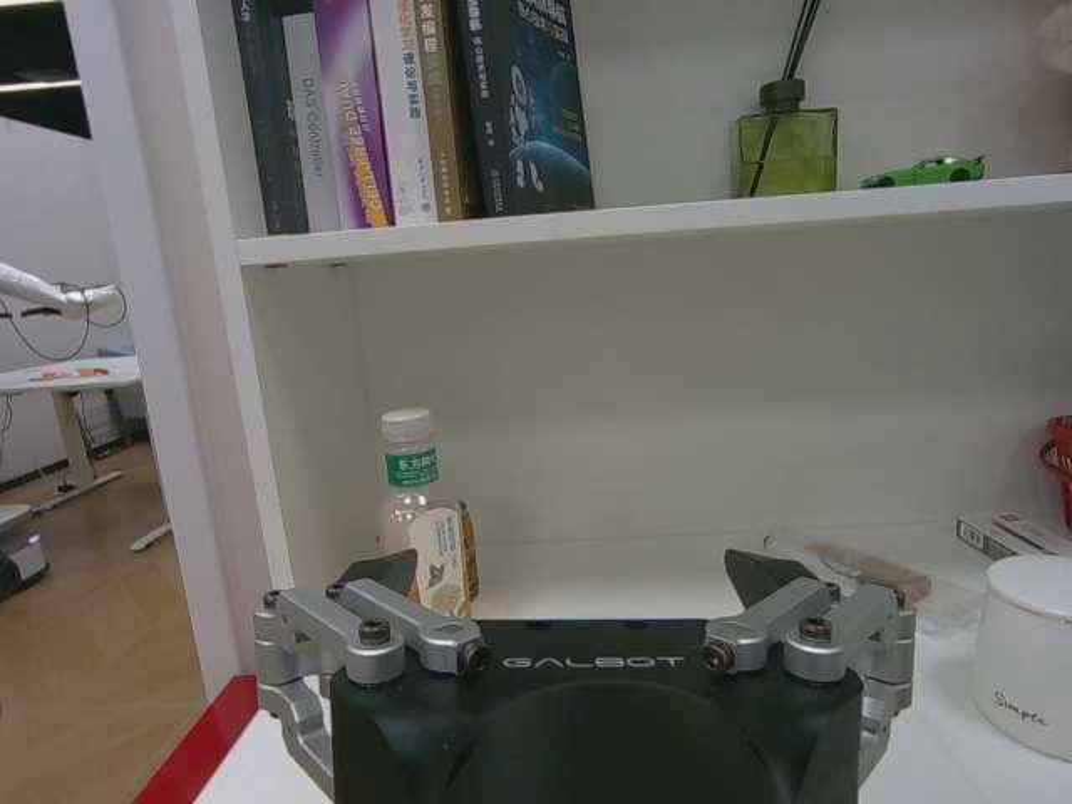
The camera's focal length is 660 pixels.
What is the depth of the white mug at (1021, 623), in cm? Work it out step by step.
True size: about 11.4 cm
Edges: (1021, 556), (1021, 742)
Size in pixels = 742 - 556 = 186 px
Depth = focal length * true size / size in pixels = 660 * 11.4 / 186 = 40.5 cm
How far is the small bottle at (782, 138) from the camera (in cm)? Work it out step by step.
True size: about 9.1 cm
Edges: (736, 138), (836, 138)
Size in pixels = 836 - 736 = 100 px
Depth = focal length * true size / size in pixels = 660 * 9.1 / 100 = 60.1 cm
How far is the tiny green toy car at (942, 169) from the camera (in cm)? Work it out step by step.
True size: about 7.8 cm
Edges: (877, 175), (984, 166)
Size in pixels = sqrt((984 - 877)^2 + (175 - 166)^2) = 107 px
Depth = focal length * true size / size in pixels = 660 * 7.8 / 107 = 48.1 cm
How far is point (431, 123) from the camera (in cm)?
48.3
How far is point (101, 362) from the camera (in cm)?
334.1
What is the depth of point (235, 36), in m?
0.48
